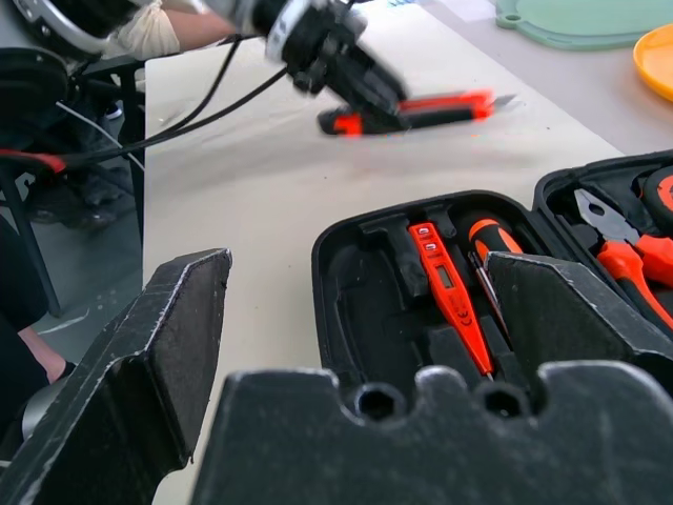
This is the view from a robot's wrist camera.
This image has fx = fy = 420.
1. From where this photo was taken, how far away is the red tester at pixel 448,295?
Its depth is about 0.231 meters.
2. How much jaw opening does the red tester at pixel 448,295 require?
It measures about 0.018 meters.
